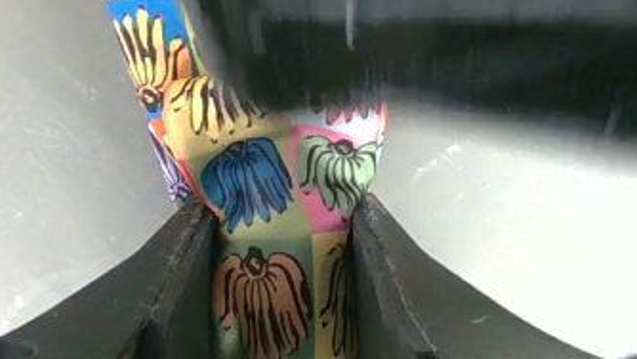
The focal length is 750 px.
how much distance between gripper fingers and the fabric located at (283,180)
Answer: 2.7 cm
